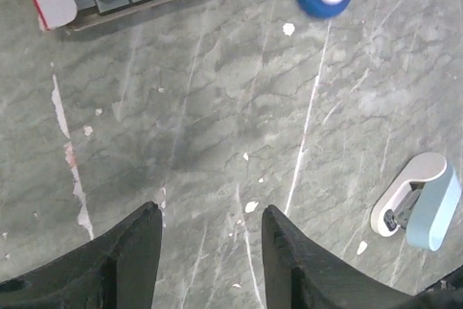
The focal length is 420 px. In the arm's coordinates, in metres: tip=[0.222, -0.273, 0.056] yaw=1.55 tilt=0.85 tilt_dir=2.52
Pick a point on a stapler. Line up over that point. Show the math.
Stapler: at (415, 207)
Where the gripper would land: (154, 179)
Error right in the picture ≈ 0.169 m
Error up in the picture ≈ -0.035 m
Picture right, in the arm's axes = (cos(yaw), sin(yaw)) = (cos(1.55), sin(1.55)) = (0.021, 1.000)
Picture up, in the arm's axes = (-sin(yaw), cos(yaw)) = (-1.000, 0.021)
Move = error right × picture right + error up × picture up = 0.169 × (0.021, 1.000) + (-0.035) × (-1.000, 0.021) = (0.039, 0.168) m
Target = tip + move = (0.222, -0.273) + (0.039, 0.168) = (0.261, -0.105) m
Length of the move = √(0.039² + 0.168²) = 0.172 m
Lined up before moving (within 0.02 m)? 0.172 ≥ 0.02, so no
